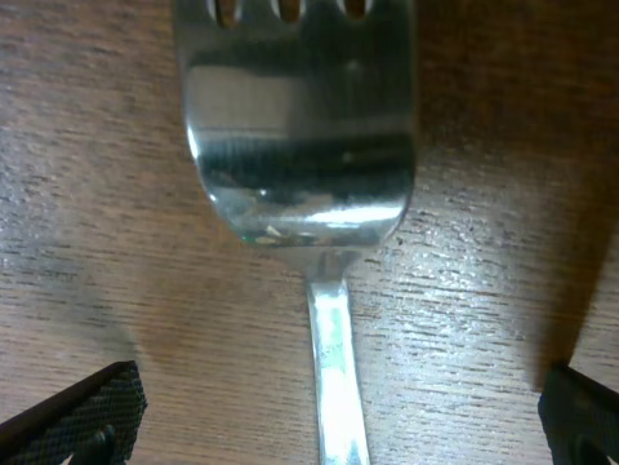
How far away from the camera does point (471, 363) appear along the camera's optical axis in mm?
93

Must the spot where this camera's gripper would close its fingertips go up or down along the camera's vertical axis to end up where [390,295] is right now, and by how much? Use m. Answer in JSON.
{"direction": "up", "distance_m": 0.022}

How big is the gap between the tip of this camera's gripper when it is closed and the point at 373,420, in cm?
2.4

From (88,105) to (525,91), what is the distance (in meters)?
0.07

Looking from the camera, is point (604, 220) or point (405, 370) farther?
point (405, 370)

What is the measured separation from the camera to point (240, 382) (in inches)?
4.15

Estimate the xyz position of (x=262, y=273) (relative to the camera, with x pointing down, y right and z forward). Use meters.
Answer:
(0.008, -0.009, 0.084)

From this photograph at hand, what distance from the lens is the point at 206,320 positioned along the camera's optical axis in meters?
0.09

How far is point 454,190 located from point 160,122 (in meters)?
0.05

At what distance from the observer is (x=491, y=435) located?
110 millimetres

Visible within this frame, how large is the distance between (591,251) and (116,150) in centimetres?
8.5

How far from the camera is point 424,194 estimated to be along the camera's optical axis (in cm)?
7.0

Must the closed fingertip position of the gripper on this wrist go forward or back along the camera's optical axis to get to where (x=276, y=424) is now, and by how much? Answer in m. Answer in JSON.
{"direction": "forward", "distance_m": 0.021}

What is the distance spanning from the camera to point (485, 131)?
62mm

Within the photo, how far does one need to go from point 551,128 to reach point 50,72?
0.07 meters

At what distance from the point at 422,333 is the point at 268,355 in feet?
0.12

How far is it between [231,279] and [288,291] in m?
0.01

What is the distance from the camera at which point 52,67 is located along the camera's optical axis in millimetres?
64

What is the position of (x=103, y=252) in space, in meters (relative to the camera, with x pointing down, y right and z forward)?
(0.004, -0.040, 0.084)

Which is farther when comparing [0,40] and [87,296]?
[87,296]

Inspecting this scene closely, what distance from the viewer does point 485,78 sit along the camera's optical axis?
58 millimetres

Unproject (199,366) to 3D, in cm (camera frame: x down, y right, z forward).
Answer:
(3.2, -2.6, 10.3)

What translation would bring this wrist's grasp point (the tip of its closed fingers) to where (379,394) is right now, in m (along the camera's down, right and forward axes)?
(0.006, 0.011, 0.008)

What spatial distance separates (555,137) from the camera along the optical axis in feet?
0.20

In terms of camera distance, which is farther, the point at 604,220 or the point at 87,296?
the point at 87,296
